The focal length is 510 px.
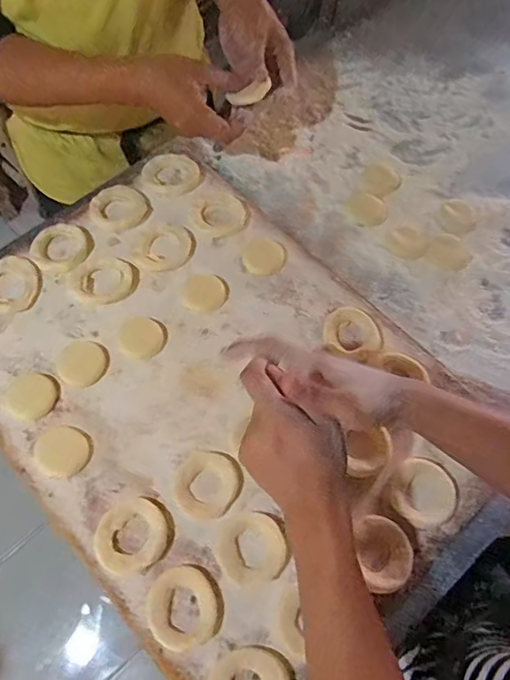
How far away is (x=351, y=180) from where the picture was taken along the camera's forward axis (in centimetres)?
71.3

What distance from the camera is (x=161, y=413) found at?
21.73 inches

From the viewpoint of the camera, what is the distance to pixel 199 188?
68.2cm

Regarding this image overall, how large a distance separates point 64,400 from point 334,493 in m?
0.32

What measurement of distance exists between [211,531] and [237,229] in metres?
0.37

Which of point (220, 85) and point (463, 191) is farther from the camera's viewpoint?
point (463, 191)

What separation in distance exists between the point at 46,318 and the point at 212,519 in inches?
11.80

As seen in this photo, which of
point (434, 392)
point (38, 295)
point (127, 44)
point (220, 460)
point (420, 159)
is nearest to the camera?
point (434, 392)

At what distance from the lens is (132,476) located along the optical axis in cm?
52.1

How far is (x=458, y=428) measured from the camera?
17.13 inches

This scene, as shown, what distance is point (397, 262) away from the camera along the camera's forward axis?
0.66 meters

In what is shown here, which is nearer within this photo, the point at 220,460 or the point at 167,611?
the point at 167,611

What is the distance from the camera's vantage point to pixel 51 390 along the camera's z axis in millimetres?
554

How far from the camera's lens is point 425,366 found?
591mm

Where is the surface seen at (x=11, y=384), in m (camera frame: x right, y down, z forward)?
(-0.270, 0.050, 0.553)

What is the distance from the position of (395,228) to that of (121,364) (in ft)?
1.28

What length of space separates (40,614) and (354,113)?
1566 mm

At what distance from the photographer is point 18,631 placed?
4.656ft

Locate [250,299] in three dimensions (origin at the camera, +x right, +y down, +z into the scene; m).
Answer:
(-0.007, -0.048, 0.619)

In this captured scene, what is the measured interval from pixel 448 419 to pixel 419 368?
0.15 meters

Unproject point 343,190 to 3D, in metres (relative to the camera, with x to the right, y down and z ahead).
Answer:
(0.121, -0.203, 0.705)

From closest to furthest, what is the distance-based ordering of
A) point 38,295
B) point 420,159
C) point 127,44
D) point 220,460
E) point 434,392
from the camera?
1. point 434,392
2. point 220,460
3. point 38,295
4. point 127,44
5. point 420,159

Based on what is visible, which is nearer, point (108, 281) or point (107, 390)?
point (107, 390)
